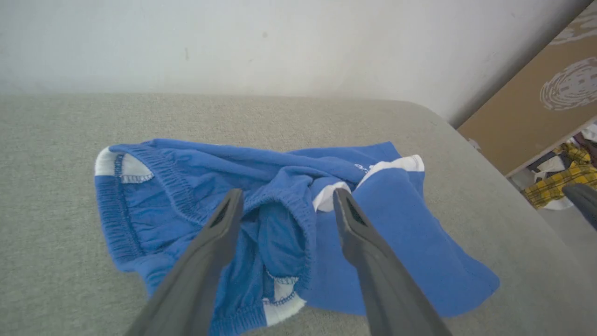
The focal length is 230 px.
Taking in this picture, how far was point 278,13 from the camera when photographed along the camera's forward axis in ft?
1.222

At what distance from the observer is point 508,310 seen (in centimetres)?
22.9

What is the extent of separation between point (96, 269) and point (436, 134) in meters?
0.539

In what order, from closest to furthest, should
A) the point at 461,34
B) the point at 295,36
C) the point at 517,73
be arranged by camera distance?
the point at 295,36, the point at 461,34, the point at 517,73

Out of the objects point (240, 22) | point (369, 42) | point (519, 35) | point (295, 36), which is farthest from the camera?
point (519, 35)

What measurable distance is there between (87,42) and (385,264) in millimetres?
448

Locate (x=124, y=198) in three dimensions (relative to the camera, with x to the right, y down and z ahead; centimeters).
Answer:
(-12.1, 2.5, 16.0)

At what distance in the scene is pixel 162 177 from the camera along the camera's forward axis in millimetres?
157

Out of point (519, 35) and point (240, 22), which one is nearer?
point (240, 22)

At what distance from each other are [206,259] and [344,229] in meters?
0.047

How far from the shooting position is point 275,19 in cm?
37.8

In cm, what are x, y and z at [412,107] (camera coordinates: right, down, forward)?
(26.7, -12.9, 52.9)

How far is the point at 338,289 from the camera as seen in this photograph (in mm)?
163

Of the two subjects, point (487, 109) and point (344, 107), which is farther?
point (487, 109)

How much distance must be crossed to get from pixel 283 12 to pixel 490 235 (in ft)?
1.483

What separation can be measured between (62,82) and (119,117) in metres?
0.237

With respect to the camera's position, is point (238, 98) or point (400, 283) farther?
point (238, 98)

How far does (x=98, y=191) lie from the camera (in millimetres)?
149

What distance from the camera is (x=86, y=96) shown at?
0.221 m

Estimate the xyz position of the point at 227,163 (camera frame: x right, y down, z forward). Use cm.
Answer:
(-5.6, 0.0, 18.6)

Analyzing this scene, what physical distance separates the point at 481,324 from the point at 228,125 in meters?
0.322

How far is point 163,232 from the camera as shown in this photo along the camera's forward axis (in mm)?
153

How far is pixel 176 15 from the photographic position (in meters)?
0.323
